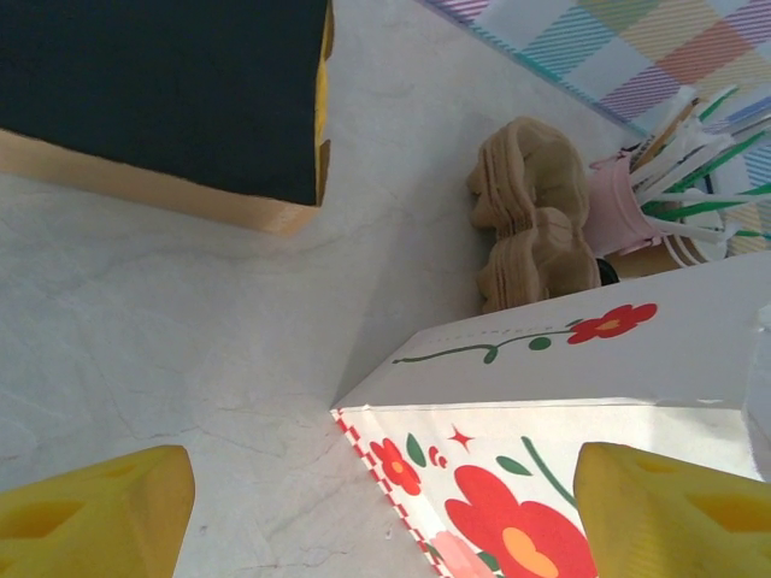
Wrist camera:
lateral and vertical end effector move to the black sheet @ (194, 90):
left 12.2 cm / up 5.5 cm
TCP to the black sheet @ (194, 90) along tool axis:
27.1 cm
